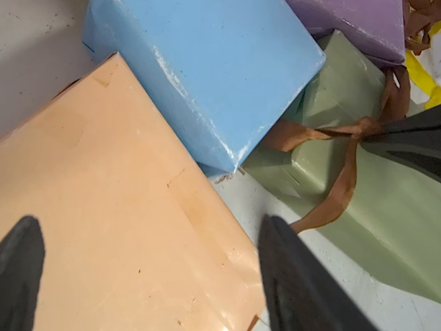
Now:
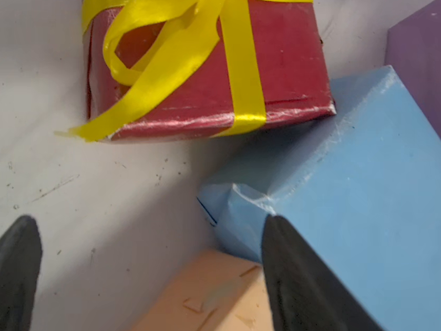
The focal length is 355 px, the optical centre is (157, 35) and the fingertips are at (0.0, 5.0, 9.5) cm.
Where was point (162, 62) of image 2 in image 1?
out of view
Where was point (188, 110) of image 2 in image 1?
out of view
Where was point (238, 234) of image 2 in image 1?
[103, 39]
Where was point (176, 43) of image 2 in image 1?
out of view
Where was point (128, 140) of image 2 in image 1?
out of view
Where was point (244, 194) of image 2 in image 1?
out of view
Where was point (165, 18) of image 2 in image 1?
out of view
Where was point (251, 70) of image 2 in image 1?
out of view
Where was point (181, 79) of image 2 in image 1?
out of view
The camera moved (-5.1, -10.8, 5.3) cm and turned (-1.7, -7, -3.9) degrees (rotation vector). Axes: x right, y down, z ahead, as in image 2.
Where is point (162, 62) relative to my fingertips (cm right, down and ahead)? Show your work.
Same point in image 1: out of view, so can't triangulate
Depth by eye ≈ 16.0 cm
Right of the camera = (x - centre x) · depth / focal length = (162 - 157) · 16.0 / 355 = 0.2 cm
Down from the camera = (y - centre y) · depth / focal length = (62 - 35) · 16.0 / 355 = 1.2 cm
Offset = (right, down, depth) - fingertips = (0.2, 1.2, 16.0) - (0.0, 5.0, 9.5) = (0.2, -3.8, 6.5) cm
Between the fingers? no
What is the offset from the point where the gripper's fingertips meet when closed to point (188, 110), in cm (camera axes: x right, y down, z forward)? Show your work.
Same point in image 1: out of view, so can't triangulate
Depth by eye ≈ 17.5 cm
Right of the camera ≈ 1.5 cm
Down from the camera ≈ 3.4 cm
Offset = (right, down, depth) - fingertips = (1.5, 3.4, 17.5) - (0.0, 5.0, 9.5) = (1.5, -1.6, 8.0) cm
Between the fingers? no
